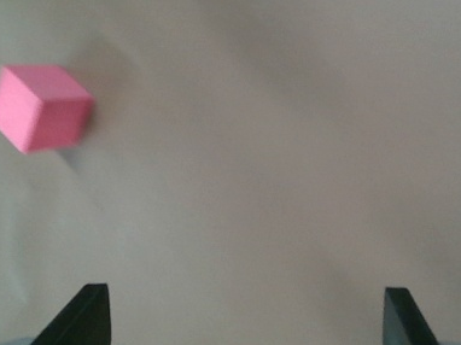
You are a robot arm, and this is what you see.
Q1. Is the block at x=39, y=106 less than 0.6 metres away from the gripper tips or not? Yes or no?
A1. yes

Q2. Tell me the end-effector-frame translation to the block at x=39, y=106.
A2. 0.201 metres left, then 0.049 metres up, then 0.256 metres forward

